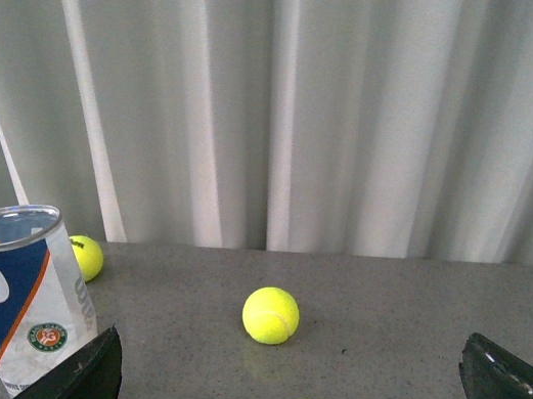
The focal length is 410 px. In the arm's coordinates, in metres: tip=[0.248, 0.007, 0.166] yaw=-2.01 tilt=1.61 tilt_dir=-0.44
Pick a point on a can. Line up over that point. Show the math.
Can: at (20, 292)
Where the gripper would land: below the picture
Offset right in the picture ≈ -0.180 m
Offset up in the picture ≈ 0.169 m
Picture right, in the arm's axes = (cos(yaw), sin(yaw)) = (cos(-2.01), sin(-2.01)) = (-0.425, -0.905)
Picture up, in the arm's axes = (-sin(yaw), cos(yaw)) = (0.905, -0.425)
Move = offset right · picture right + offset up · picture up = -0.180 · (-0.425, -0.905) + 0.169 · (0.905, -0.425) = (0.229, 0.091) m
Target = tip + move = (0.248, 0.007) + (0.229, 0.091) = (0.477, 0.098) m
Distance to move = √(0.229² + 0.091²) = 0.246 m
Lined up to begin with (within 0.02 m)? 0.246 ≥ 0.02, so no
